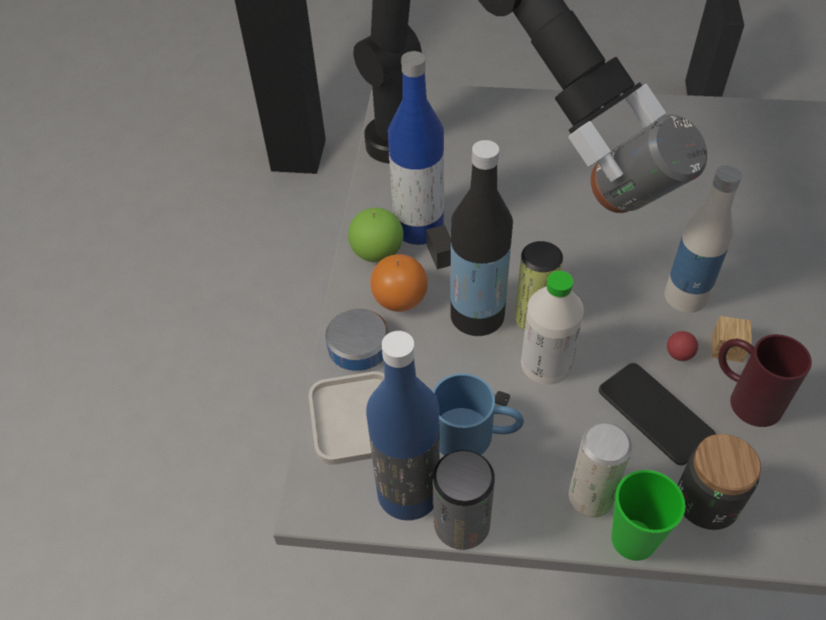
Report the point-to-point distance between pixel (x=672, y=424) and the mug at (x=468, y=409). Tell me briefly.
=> I'd say 10 inches.
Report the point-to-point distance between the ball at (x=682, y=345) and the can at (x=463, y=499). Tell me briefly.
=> I'd say 16 inches.
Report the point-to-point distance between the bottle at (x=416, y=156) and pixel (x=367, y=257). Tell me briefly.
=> I'd say 7 inches.
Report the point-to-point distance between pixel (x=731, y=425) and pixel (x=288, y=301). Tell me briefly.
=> I'd say 54 inches.
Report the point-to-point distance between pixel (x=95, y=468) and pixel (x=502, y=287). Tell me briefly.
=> I'd say 49 inches.
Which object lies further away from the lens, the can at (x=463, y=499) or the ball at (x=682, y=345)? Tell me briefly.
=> The ball is the more distant one.
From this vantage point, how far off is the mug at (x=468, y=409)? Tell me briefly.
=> 43 inches from the camera.
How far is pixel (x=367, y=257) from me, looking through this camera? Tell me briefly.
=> Its depth is about 48 inches.
